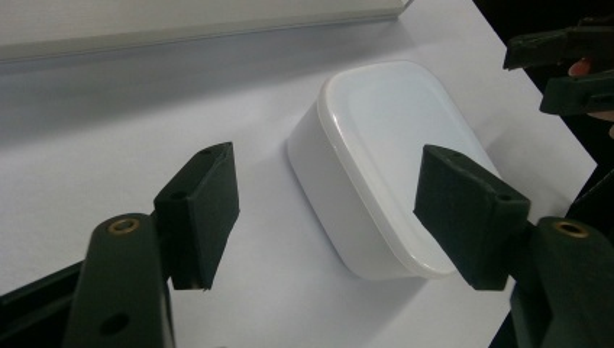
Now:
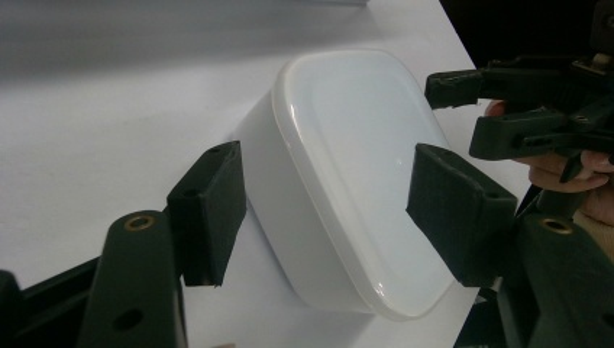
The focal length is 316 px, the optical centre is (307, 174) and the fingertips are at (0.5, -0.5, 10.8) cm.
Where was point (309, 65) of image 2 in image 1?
[346, 79]
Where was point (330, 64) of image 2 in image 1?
[363, 77]
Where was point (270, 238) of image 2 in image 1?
[323, 224]
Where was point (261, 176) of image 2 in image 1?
[313, 172]
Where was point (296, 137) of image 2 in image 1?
[340, 140]
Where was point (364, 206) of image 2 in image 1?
[398, 191]
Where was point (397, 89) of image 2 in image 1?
[425, 93]
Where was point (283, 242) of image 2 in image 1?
[334, 226]
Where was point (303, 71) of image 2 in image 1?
[341, 85]
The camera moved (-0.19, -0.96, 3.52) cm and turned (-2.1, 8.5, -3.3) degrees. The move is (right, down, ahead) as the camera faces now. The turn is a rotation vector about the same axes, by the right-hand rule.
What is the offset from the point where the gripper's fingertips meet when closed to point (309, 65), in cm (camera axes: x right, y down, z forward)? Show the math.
In image 1: (346, 79)
Lens distortion: small
With the camera's turn undone = (346, 79) rotated by (2.1, -8.5, 3.3) degrees = (305, 68)
Parallax in x = 305 - 309 = -4 px, too small to triangulate
Depth by eye ~ 13.6 cm
Right of the camera = (x - centre x) * depth / focal length = (309 - 307) * 13.6 / 316 = 0.1 cm
Down from the camera = (y - centre y) * depth / focal length = (65 - 174) * 13.6 / 316 = -4.7 cm
Offset = (right, down, depth) - fingertips = (0.1, -4.7, 13.6) - (0.5, -0.5, 10.8) = (-0.4, -4.2, 2.8) cm
Between the fingers? no
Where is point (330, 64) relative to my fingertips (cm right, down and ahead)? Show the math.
In image 1: (363, 77)
Lens distortion: small
With the camera's turn undone = (363, 77) rotated by (2.1, -8.5, 3.3) degrees = (322, 68)
Parallax in x = 322 - 330 = -8 px, too small to triangulate
Depth by eye ~ 14.6 cm
Right of the camera = (x - centre x) * depth / focal length = (330 - 307) * 14.6 / 316 = 1.1 cm
Down from the camera = (y - centre y) * depth / focal length = (64 - 174) * 14.6 / 316 = -5.1 cm
Offset = (right, down, depth) - fingertips = (1.1, -5.1, 14.6) - (0.5, -0.5, 10.8) = (0.6, -4.6, 3.8) cm
Between the fingers? no
